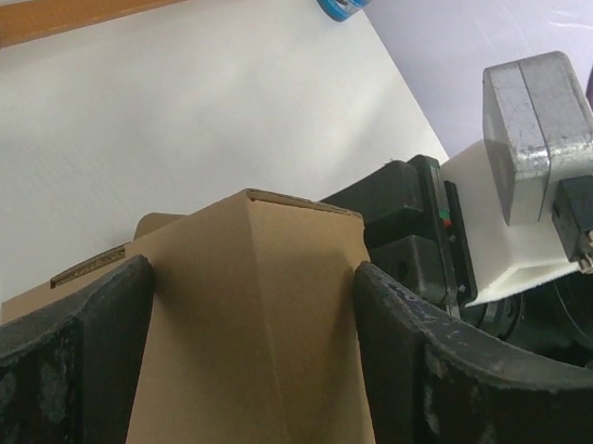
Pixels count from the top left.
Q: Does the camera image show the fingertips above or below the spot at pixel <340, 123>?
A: The fingertips appear below the spot at pixel <340, 123> in the camera image.
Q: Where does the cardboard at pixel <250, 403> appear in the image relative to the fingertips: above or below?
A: In the image, the cardboard at pixel <250, 403> is below the fingertips.
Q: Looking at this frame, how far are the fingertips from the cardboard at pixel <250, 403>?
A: The fingertips are 46 millimetres from the cardboard at pixel <250, 403>.
